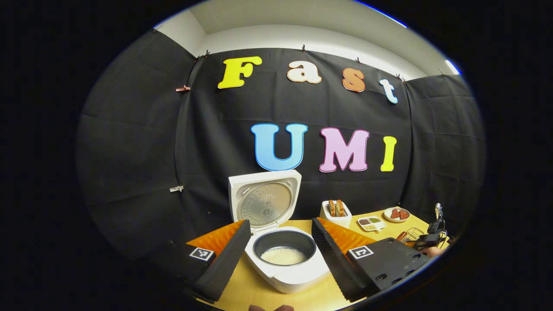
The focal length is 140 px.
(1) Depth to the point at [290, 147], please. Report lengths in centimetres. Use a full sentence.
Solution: The point at [290, 147] has a depth from the camera of 79 cm.
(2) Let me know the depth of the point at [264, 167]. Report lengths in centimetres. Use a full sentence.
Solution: In camera coordinates, the point at [264, 167] has a depth of 78 cm.
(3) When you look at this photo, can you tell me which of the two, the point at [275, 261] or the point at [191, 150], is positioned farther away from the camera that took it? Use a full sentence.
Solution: Checking the point at [275, 261] against the point at [191, 150], the farther from the camera turns out to be the point at [191, 150].
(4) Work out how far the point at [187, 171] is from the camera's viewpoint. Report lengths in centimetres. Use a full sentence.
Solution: Along the camera's viewing axis, the point at [187, 171] is 74 cm out.
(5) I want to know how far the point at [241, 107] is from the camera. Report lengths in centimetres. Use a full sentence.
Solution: From where the picture was taken, the point at [241, 107] is about 76 cm away.
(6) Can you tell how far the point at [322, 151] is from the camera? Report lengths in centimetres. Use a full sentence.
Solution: The point at [322, 151] has a depth from the camera of 80 cm.
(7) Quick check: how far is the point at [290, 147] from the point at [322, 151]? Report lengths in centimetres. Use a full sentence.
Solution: The point at [290, 147] and the point at [322, 151] sit about 20 cm from each other.
